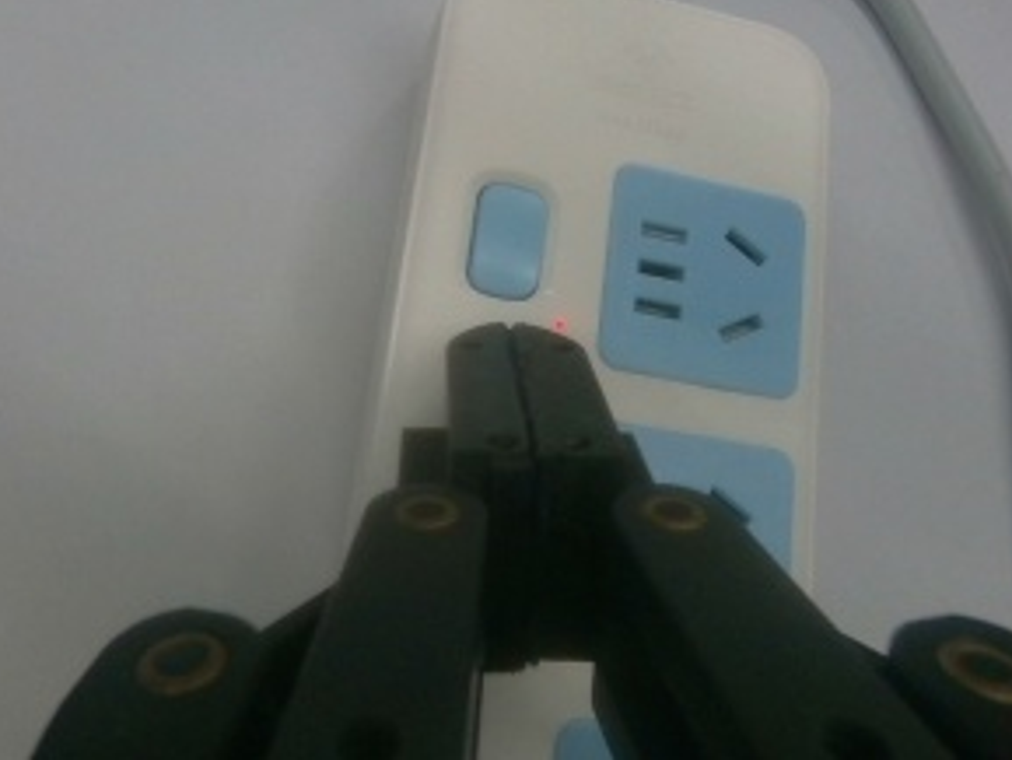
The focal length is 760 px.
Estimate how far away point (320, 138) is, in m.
0.148
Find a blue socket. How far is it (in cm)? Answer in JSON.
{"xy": [705, 278], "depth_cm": 12.3}
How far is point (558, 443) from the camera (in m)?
0.076
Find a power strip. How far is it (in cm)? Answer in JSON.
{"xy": [628, 78], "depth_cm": 12.9}
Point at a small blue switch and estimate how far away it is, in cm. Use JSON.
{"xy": [506, 239], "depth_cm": 12.0}
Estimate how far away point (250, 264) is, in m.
0.141
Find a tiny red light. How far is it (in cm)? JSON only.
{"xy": [562, 327], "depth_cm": 11.8}
